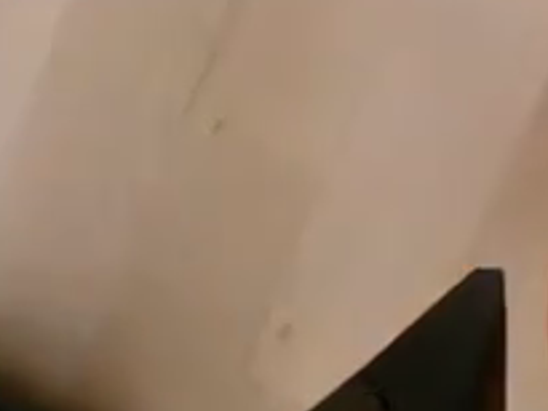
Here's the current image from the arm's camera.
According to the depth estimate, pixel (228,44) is 0.256 m from the camera.
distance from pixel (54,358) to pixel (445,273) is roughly 0.124 m
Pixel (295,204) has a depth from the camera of 0.255 m.
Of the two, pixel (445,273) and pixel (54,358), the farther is pixel (54,358).
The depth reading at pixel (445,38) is 0.234 m.
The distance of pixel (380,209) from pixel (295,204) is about 0.025 m.
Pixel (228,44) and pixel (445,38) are 0.063 m apart.
